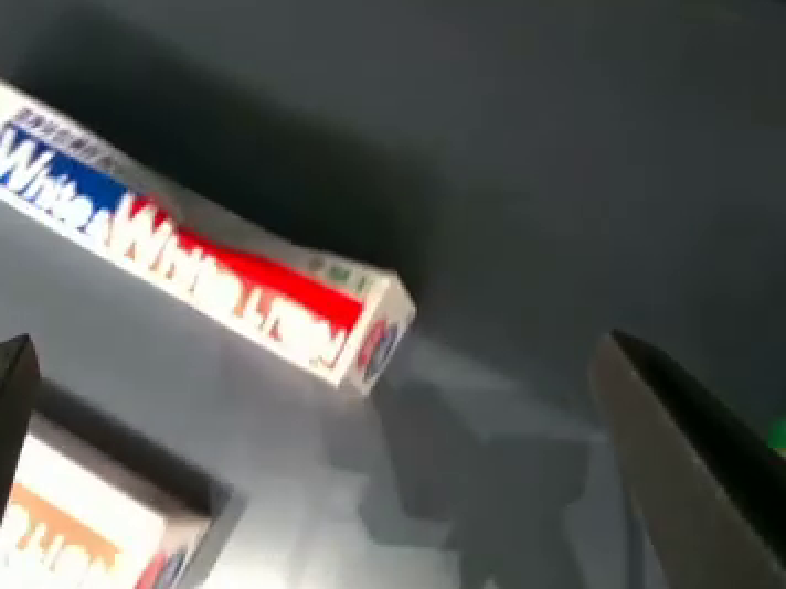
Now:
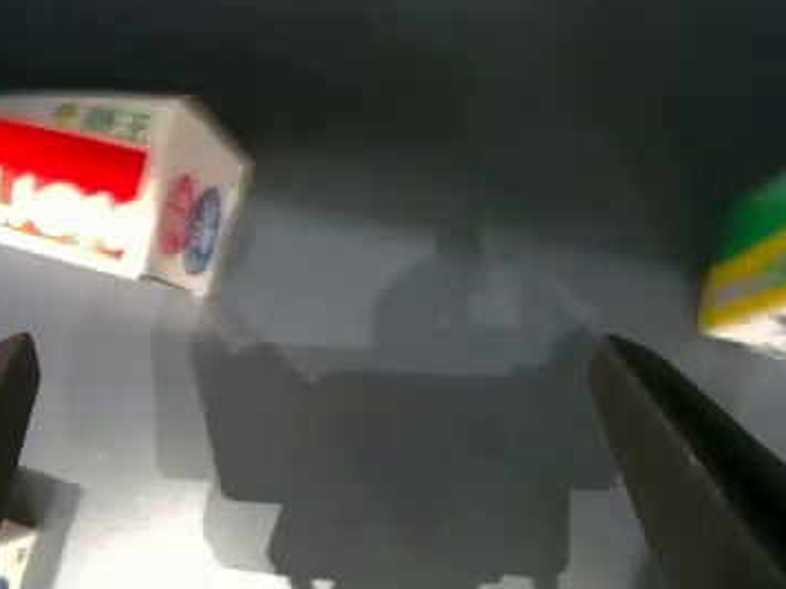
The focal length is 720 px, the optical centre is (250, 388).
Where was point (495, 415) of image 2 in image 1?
[561, 530]
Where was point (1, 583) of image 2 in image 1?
[179, 555]
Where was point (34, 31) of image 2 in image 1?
[280, 174]
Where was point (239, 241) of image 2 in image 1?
[396, 359]
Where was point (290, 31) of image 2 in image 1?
[468, 217]
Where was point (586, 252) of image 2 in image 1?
hidden
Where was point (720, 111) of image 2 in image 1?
[780, 347]
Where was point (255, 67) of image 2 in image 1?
[436, 236]
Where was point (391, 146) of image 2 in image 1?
[525, 316]
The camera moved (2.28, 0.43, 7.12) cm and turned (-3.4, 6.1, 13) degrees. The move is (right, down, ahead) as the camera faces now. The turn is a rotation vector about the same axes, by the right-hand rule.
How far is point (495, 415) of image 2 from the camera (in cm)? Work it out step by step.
Match in image 1: (561, 530)
Lens distortion: small
Without the rotation = (561, 530) rotated by (3.4, -6.1, -13) degrees = (490, 420)
Disparity in x = 490 - 495 = -5 px, too small to triangulate
Depth by eye: about 17.5 cm
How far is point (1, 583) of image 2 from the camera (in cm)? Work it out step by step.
Match in image 1: (179, 555)
Lens distortion: small
Without the rotation = (179, 555) rotated by (3.4, -6.1, -13) degrees = (137, 533)
Disparity in x = 137 - 1 = 136 px
Pixels from centre = 137 - 250 = -113 px
Depth = (focal length * move right - pixels from centre * move ahead) / disparity = (720 * 2.28 - (-113) * 7.12) / 136 = (1641.6 - (-804.56)) / 136 = 2446.16 / 136 = 18.0 cm
